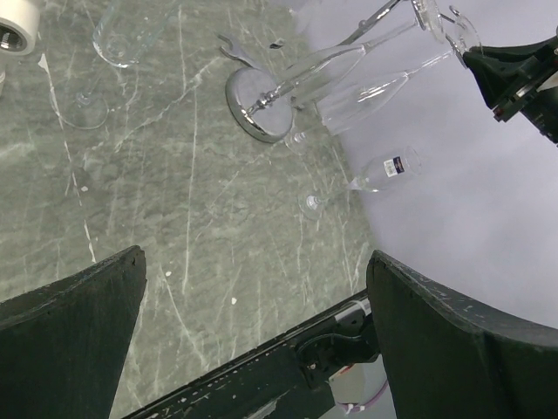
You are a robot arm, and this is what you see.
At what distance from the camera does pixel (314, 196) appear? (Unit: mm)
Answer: 741 millimetres
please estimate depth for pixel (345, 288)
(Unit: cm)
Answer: 71.9 centimetres
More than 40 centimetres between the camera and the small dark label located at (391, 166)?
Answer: yes
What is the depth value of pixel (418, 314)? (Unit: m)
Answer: 0.097 metres
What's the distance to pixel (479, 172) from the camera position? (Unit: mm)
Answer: 738 millimetres
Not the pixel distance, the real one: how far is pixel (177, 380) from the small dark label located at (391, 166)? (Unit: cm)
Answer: 41.9 centimetres
